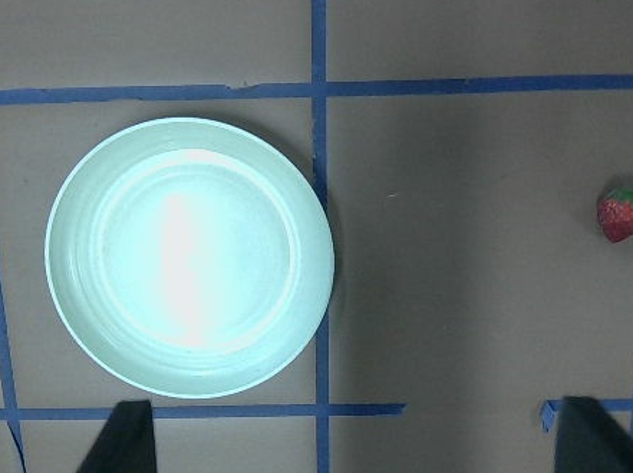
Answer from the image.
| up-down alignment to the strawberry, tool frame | Up by 1.0 cm. |
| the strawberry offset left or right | Right by 19.2 cm. |
